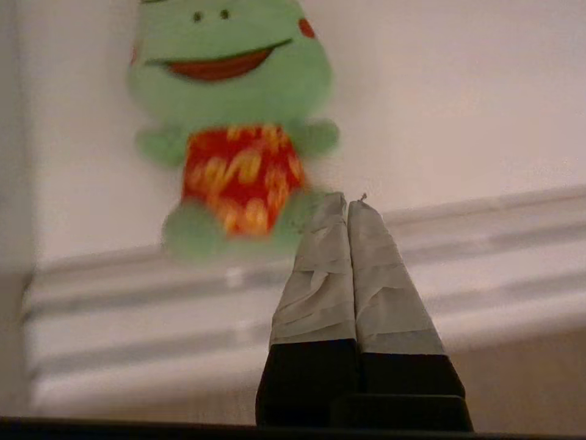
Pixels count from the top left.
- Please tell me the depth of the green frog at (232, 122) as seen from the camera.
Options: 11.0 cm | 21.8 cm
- 21.8 cm
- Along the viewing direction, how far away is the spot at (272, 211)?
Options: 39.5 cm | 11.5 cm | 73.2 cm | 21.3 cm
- 21.3 cm
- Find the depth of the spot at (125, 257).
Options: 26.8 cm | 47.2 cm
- 26.8 cm
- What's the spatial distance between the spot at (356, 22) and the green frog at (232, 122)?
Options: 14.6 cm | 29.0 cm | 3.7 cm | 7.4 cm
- 14.6 cm
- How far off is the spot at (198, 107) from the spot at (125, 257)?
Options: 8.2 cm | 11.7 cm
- 11.7 cm
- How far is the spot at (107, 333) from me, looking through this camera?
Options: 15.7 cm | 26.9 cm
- 26.9 cm
